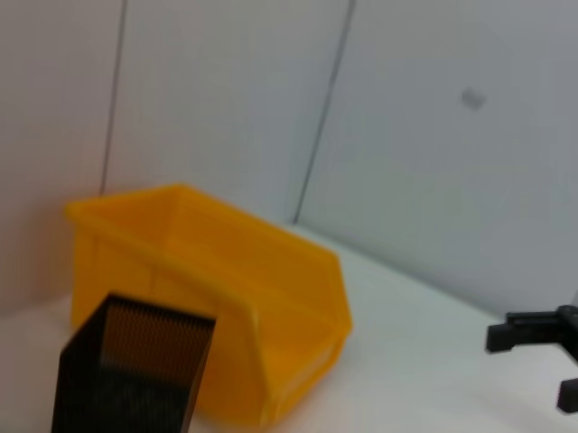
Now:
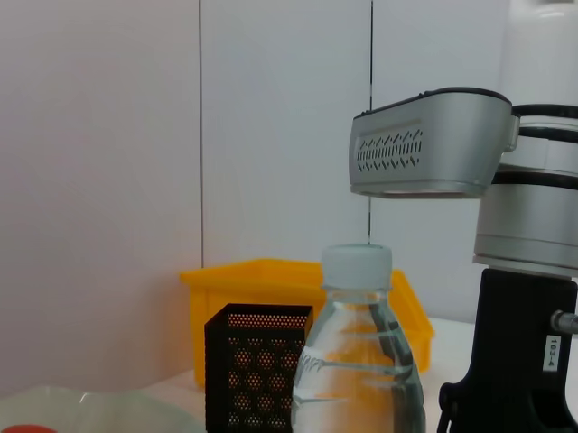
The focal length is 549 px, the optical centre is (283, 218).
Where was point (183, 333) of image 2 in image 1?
[67, 258]
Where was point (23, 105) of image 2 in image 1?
out of view
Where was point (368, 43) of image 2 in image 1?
out of view
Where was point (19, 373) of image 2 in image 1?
out of view
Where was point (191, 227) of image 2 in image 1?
[95, 136]
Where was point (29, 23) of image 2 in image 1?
out of view
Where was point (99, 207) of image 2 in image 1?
out of view
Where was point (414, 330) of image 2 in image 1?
[330, 321]
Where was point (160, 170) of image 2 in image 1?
[57, 61]
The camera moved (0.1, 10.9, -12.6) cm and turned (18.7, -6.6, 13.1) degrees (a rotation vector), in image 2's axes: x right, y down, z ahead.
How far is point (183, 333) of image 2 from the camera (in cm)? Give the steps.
Same point in image 1: (67, 258)
Lens distortion: small
Corrected for the turn = (67, 258) rotated by (-18.7, 6.6, -13.1) degrees = (157, 488)
Parallax in y = 488 − 333 = 155 px
Pixels from centre = 488 − 218 = 270 px
Depth = (focal length × move down − pixels from centre × move ahead) / parallax = (549 × 10.9 − 270 × (-12.6)) / 155 = (5984.1 − (-3402)) / 155 = 9386.1 / 155 = 60.6 cm
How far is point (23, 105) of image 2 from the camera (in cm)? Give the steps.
Same point in image 1: out of view, so can't triangulate
Depth by eye ≈ 44.9 cm
